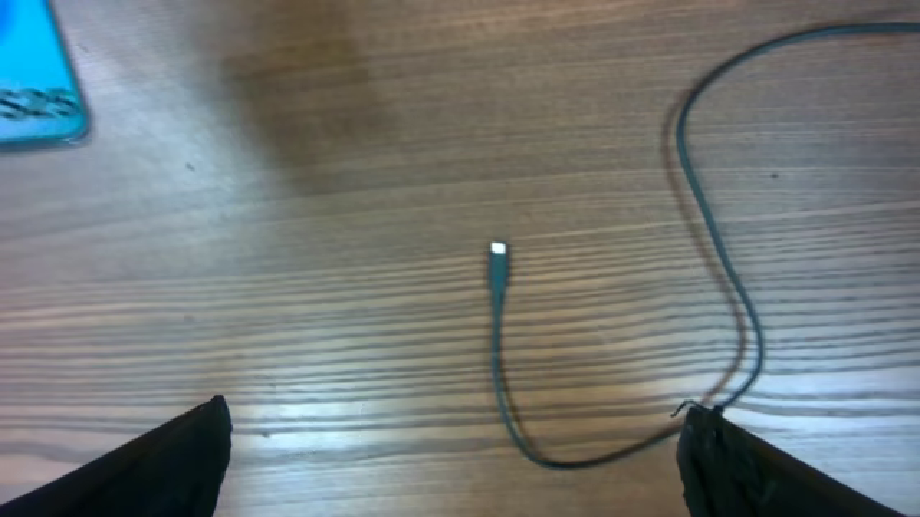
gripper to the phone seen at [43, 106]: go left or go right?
left
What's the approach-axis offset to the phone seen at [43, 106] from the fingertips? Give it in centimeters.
7.7
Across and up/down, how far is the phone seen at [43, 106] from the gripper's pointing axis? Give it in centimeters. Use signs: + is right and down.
-12.8, -5.4
